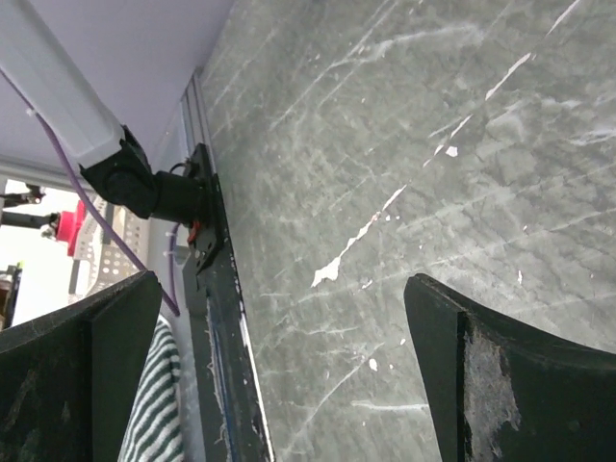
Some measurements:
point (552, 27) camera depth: 21.5 centimetres
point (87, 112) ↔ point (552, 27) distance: 40.9 centimetres
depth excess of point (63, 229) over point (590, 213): 133.6 centimetres
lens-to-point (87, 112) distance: 42.0 centimetres
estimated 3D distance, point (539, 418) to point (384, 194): 22.9 centimetres
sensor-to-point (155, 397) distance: 48.3 centimetres
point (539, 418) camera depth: 6.9 centimetres
